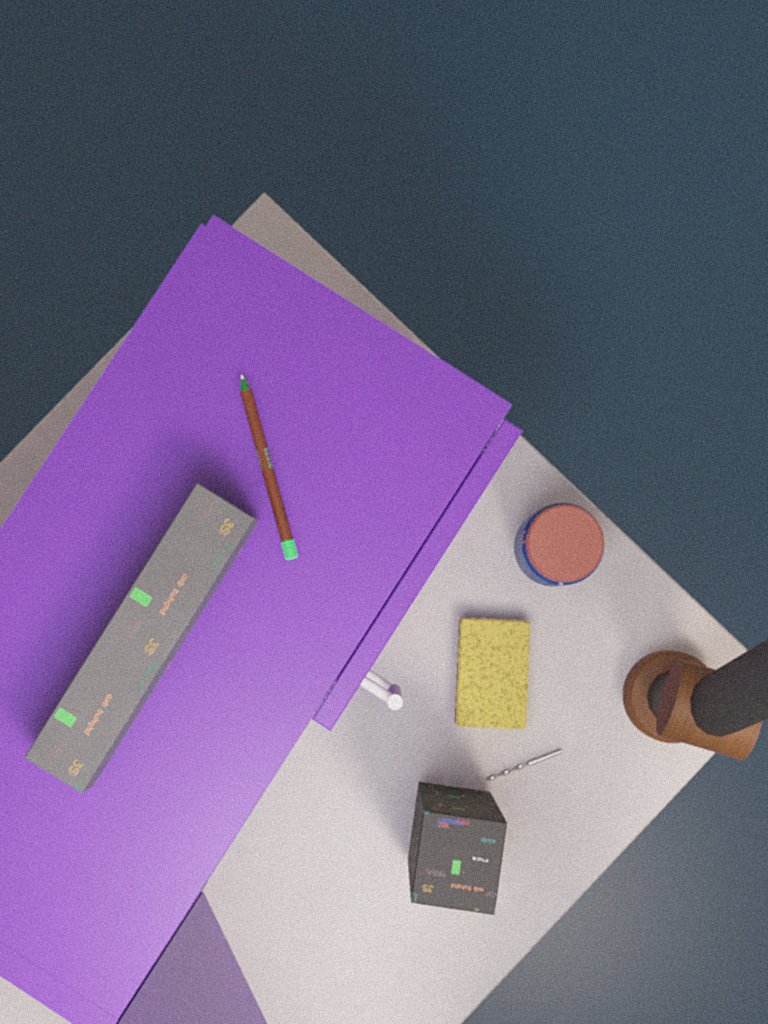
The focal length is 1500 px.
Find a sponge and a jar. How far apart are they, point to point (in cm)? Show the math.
Sponge: at (492, 673), depth: about 136.9 cm
Jar: at (559, 545), depth: about 129.4 cm
Offset in the image plane: about 12.9 cm
Depth offset = 136.9 - 129.4 = 7.5 cm
Distance = sqrt(offset in the image plane^2 + depth offset^2) = sqrt(12.9^2 + 7.5^2) = 14.9 cm
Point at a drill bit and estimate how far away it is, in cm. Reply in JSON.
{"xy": [523, 765], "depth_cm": 138.5}
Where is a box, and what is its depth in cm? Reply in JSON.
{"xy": [456, 848], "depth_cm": 118.9}
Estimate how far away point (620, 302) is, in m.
2.319
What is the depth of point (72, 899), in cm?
92.8
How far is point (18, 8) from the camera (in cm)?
235.0
